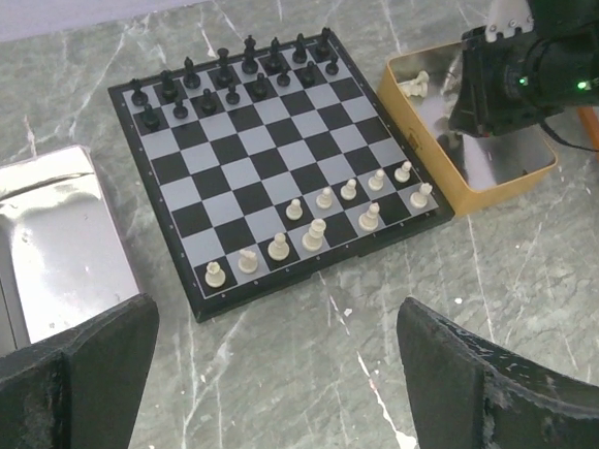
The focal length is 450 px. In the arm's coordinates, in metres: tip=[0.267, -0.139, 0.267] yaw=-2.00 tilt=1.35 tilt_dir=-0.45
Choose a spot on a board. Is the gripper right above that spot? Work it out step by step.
Board: at (239, 159)
Spot straight below the gripper: (255, 405)
Error right in the image: about -0.030 m
Error up in the image: about 0.240 m
Image right, in the arm's axes = (cos(yaw), sin(yaw)) = (cos(-2.00), sin(-2.00)) = (-0.416, -0.909)
Image up, in the arm's axes = (-sin(yaw), cos(yaw)) = (0.909, -0.416)
Move = error right * image right + error up * image up = -0.030 * (-0.416, -0.909) + 0.240 * (0.909, -0.416) = (0.231, -0.073) m
New position = tip + move = (0.267, -0.139) + (0.231, -0.073) = (0.498, -0.212) m
Distance to move = sqrt(0.231^2 + (-0.073)^2) = 0.242 m
Lined up (within 0.02 m)? 0.242 >= 0.02, so no
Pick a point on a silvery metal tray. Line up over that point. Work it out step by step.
Silvery metal tray: at (50, 267)
Spot straight below the gripper: (255, 405)
Error right in the image: about -0.197 m
Error up in the image: about 0.116 m
Image right, in the arm's axes = (cos(yaw), sin(yaw)) = (cos(-2.00), sin(-2.00)) = (-0.416, -0.909)
Image up, in the arm's axes = (-sin(yaw), cos(yaw)) = (0.909, -0.416)
Move = error right * image right + error up * image up = -0.197 * (-0.416, -0.909) + 0.116 * (0.909, -0.416) = (0.187, 0.131) m
New position = tip + move = (0.267, -0.139) + (0.187, 0.131) = (0.454, -0.008) m
Distance to move = sqrt(0.187^2 + 0.131^2) = 0.228 m
Lined up before moving (within 0.02 m)? 0.228 >= 0.02, so no
